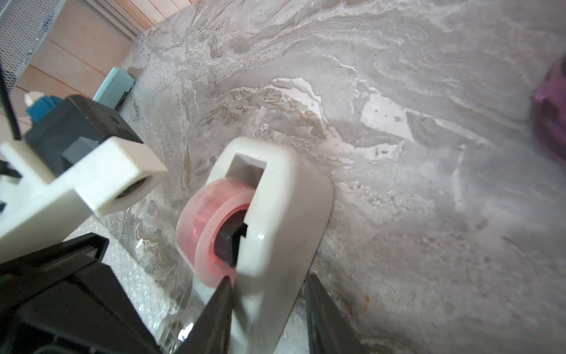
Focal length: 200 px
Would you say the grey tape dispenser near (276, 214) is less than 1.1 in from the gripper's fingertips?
no
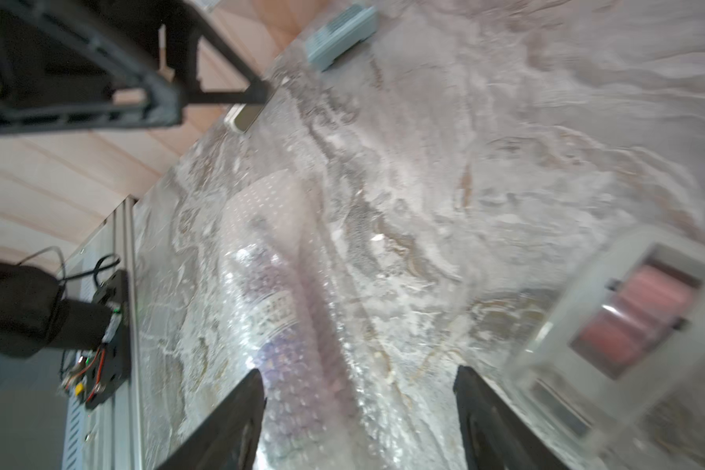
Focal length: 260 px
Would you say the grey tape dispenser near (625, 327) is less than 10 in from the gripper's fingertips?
yes
